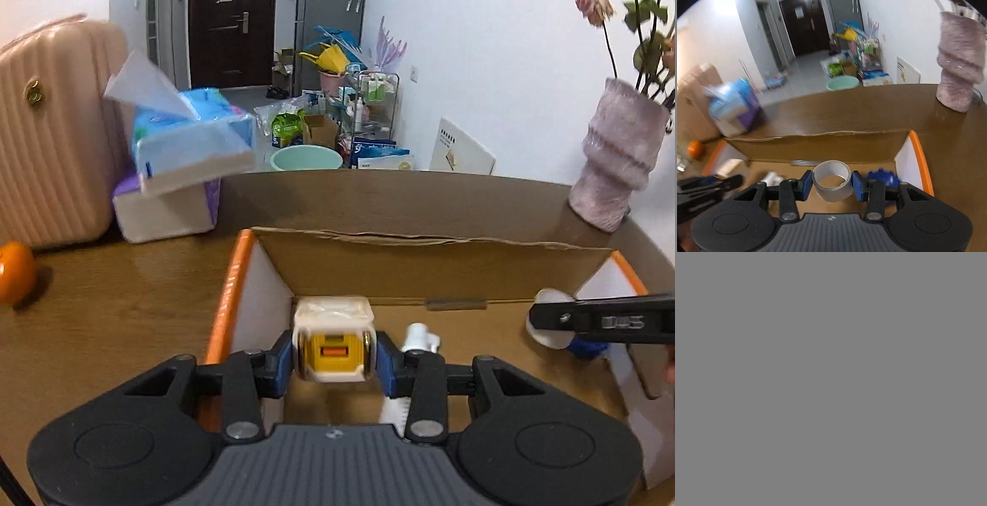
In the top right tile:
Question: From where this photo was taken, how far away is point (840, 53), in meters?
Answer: About 2.428 m.

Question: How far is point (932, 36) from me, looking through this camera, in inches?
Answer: About 18.6 in.

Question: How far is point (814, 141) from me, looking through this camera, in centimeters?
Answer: About 20.3 cm.

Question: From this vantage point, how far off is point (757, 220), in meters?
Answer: About 0.048 m.

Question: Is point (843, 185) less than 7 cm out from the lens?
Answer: No.

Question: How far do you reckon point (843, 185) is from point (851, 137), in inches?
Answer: About 3.1 in.

